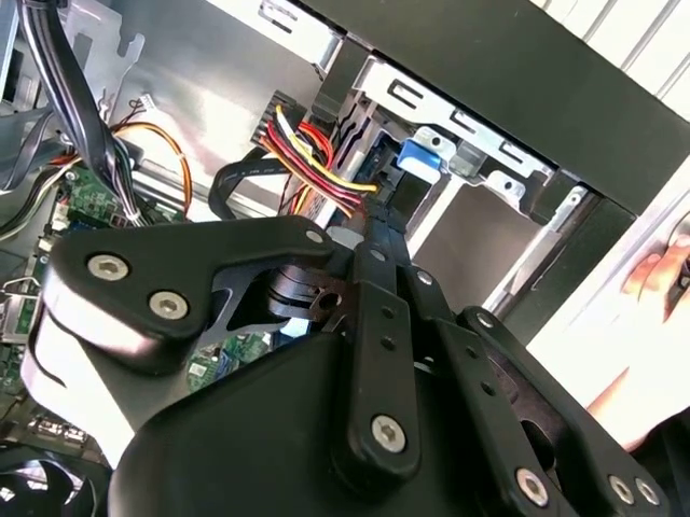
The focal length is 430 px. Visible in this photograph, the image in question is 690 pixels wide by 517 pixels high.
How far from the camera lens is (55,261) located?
0.068 meters

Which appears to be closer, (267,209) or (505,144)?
(505,144)

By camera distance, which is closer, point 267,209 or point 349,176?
point 349,176

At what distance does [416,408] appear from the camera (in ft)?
0.231

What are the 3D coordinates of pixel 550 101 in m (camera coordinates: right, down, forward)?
(0.069, -0.052, 0.142)

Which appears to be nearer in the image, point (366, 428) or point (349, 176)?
point (366, 428)

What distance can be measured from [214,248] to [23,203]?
0.296m

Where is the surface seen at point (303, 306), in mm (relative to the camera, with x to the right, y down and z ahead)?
(-10, 13, 112)

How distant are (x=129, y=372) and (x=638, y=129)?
171 mm

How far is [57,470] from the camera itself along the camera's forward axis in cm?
33.2

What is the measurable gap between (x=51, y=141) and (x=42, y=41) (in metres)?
0.118

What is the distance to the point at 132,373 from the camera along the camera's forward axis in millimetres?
68

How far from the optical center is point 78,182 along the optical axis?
0.297 metres

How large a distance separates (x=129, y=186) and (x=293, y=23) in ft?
0.486

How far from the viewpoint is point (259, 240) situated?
0.100 metres

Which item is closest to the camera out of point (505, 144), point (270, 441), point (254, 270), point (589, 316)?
point (270, 441)

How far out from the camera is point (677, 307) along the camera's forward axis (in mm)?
349

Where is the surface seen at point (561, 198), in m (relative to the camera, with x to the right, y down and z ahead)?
(0.083, -0.022, 0.162)

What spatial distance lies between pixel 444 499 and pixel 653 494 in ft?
0.149

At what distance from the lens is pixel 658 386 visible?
17.29 inches

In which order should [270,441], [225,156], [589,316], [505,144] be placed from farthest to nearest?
[589,316], [225,156], [505,144], [270,441]

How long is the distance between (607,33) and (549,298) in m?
0.233

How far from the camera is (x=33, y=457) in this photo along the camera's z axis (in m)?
0.330
